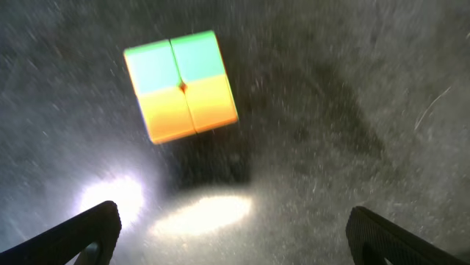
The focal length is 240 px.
[INFO] jaw alignment to the small puzzle cube: 3.2 cm left, 4.6 cm up.
[INFO] the small puzzle cube forward offset from fingertips along the tool axis: 6.1 cm.
